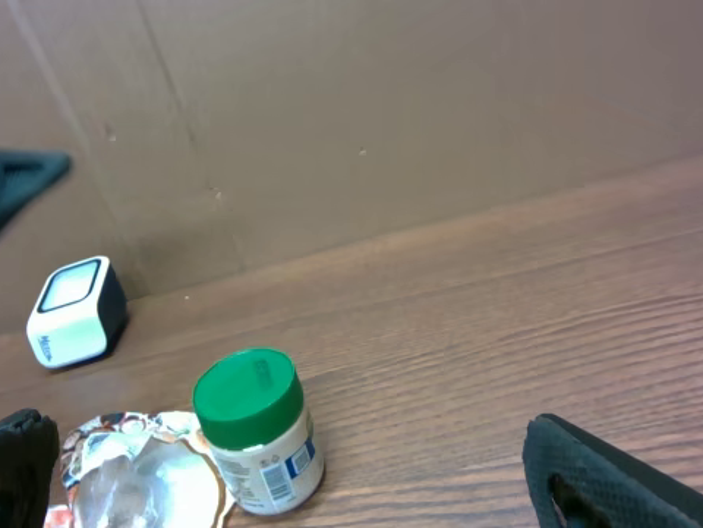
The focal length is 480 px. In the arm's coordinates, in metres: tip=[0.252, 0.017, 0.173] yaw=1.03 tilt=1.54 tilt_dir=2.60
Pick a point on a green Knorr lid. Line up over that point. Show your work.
Green Knorr lid: pixel (249, 390)
Going straight down, the gripper lands: below the picture
Gap right in the picture ≈ -0.064 m
Gap up in the picture ≈ 0.151 m
Picture right, in the arm's axes = (cos(yaw), sin(yaw)) = (cos(1.03), sin(1.03)) = (0.515, 0.857)
Picture up, in the arm's axes = (-sin(yaw), cos(yaw)) = (-0.857, 0.515)
Move = gap right × picture right + gap up × picture up = -0.064 × (0.515, 0.857) + 0.151 × (-0.857, 0.515) = (-0.162, 0.023) m
New position = tip + move = (0.252, 0.017) + (-0.162, 0.023) = (0.090, 0.040) m
Distance to move = √((-0.162)² + 0.023²) = 0.164 m
Lined up already (within 0.02 m)? 0.164 ≥ 0.02, so no
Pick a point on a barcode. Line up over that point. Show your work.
Barcode: pixel (276, 477)
Going straight down, the gripper lands: below the picture
Gap right in the picture ≈ -0.062 m
Gap up in the picture ≈ 0.126 m
Picture right, in the arm's axes = (cos(yaw), sin(yaw)) = (cos(1.03), sin(1.03)) = (0.515, 0.857)
Picture up, in the arm's axes = (-sin(yaw), cos(yaw)) = (-0.857, 0.515)
Move = gap right × picture right + gap up × picture up = -0.062 × (0.515, 0.857) + 0.126 × (-0.857, 0.515) = (-0.140, 0.012) m
New position = tip + move = (0.252, 0.017) + (-0.140, 0.012) = (0.112, 0.029) m
Distance to move = √((-0.140)² + 0.012²) = 0.141 m
Lined up already (within 0.02 m)? 0.141 ≥ 0.02, so no
